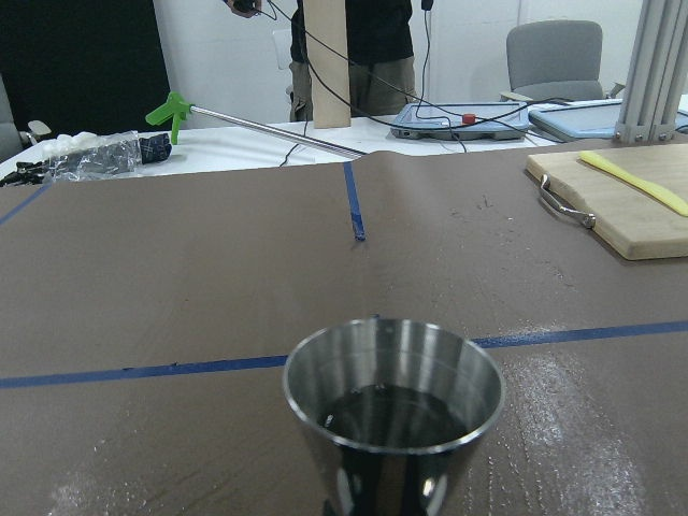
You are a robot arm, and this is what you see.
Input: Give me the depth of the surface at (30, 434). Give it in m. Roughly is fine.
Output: 0.29 m
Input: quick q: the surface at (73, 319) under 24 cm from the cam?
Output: nope
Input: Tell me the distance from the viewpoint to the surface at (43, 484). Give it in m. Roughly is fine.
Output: 0.26 m
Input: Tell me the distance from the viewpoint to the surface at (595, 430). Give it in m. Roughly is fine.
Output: 0.26 m
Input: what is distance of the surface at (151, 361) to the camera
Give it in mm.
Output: 337 mm
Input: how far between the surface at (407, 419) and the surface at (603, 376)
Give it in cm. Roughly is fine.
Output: 15 cm
